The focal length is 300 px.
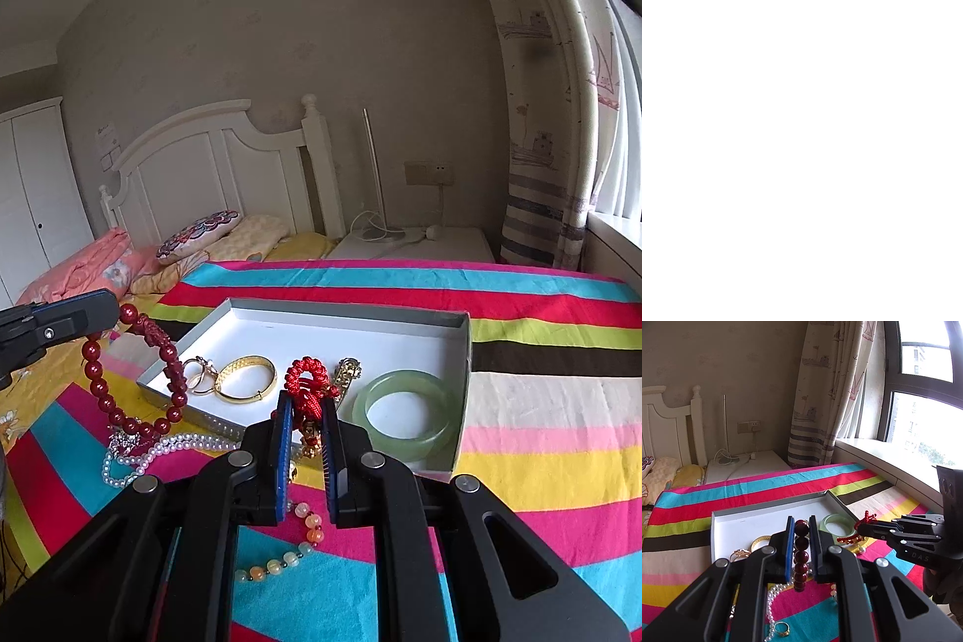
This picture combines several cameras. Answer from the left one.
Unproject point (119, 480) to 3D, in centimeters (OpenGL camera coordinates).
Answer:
(-17.3, -13.9, -19.4)

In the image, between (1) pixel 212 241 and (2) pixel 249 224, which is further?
(2) pixel 249 224

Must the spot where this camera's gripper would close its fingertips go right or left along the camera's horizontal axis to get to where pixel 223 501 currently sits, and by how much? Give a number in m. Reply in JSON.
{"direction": "left", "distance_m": 0.017}

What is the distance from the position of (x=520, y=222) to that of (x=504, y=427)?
0.69 meters

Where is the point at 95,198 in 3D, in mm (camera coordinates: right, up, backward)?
(-1595, 891, -1603)

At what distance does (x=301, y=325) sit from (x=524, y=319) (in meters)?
0.26

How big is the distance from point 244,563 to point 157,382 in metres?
0.21

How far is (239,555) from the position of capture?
0.14 metres

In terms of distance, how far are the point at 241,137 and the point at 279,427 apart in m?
1.29

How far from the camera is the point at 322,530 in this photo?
156 millimetres

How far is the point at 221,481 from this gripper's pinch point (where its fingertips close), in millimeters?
65

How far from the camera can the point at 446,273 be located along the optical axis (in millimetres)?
411

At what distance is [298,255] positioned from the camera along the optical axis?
101.8cm

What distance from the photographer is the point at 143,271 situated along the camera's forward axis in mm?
1136

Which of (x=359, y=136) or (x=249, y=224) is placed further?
(x=249, y=224)

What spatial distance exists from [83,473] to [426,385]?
331 mm

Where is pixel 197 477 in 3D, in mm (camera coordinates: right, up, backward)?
(-32, -41, -67)

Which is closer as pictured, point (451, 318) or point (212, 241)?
point (451, 318)

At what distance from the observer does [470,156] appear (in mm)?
860

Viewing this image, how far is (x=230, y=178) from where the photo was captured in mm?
1187

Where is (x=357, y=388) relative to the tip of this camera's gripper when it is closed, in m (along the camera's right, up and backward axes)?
(0.037, -0.019, -0.127)

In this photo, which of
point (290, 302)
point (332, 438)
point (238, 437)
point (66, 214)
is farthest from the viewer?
point (66, 214)

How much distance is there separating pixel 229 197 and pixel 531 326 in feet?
4.21

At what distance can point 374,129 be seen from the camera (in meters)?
0.93

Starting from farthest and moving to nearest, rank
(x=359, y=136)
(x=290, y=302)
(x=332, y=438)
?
(x=359, y=136)
(x=290, y=302)
(x=332, y=438)

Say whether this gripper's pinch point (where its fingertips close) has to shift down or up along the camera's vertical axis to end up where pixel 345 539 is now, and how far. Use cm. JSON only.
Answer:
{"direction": "down", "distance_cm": 9.3}

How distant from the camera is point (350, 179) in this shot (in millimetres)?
1067
